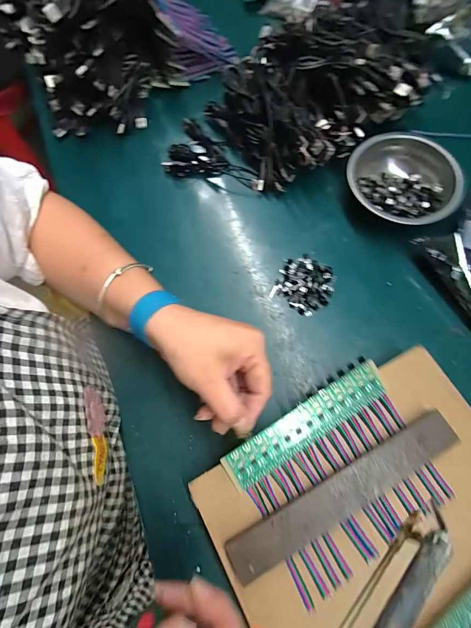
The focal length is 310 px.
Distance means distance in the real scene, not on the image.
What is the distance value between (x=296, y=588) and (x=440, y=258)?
34.9 cm

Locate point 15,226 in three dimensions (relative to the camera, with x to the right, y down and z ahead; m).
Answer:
(-0.190, -0.076, 0.272)

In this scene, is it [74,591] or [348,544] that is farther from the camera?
[348,544]

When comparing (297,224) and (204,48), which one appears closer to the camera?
(297,224)

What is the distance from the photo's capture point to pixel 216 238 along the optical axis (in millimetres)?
387

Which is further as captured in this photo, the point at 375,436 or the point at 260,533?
the point at 375,436

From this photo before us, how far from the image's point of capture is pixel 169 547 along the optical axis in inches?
11.50

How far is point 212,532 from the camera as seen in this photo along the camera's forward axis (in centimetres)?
26.2

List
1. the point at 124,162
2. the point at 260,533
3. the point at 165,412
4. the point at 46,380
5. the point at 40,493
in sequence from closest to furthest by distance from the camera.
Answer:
1. the point at 40,493
2. the point at 46,380
3. the point at 260,533
4. the point at 165,412
5. the point at 124,162

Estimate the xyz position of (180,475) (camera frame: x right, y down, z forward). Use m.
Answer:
(-0.054, 0.160, 0.312)

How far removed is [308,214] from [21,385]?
0.350 meters

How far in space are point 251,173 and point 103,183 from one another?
0.200 m

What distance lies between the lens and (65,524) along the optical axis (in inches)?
7.81

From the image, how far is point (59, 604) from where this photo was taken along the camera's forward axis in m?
0.192

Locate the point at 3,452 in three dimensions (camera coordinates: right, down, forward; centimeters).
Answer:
(-12.7, 7.6, 17.4)

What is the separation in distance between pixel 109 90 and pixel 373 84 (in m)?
0.334

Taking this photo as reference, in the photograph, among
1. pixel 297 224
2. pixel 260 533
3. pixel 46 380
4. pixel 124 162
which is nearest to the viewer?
pixel 46 380

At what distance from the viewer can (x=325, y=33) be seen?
37.4 centimetres

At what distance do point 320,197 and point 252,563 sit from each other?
0.392 meters

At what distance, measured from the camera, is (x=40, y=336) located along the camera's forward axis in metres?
0.226

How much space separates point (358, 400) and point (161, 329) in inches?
7.45

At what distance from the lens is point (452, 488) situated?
266mm

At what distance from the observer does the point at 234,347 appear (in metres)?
0.244
